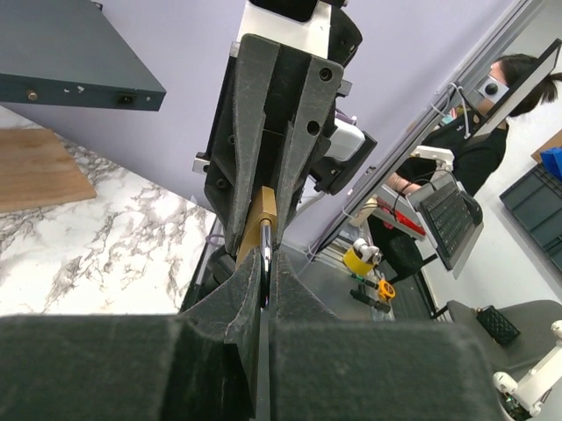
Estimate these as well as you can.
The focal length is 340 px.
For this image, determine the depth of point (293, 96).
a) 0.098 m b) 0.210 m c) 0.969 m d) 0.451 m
b)
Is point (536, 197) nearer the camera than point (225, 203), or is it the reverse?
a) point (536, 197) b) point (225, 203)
b)
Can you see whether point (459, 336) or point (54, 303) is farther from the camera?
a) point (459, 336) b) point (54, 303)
b)
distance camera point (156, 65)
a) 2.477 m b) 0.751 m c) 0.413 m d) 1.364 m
b)
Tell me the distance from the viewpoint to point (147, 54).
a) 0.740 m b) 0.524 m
a)
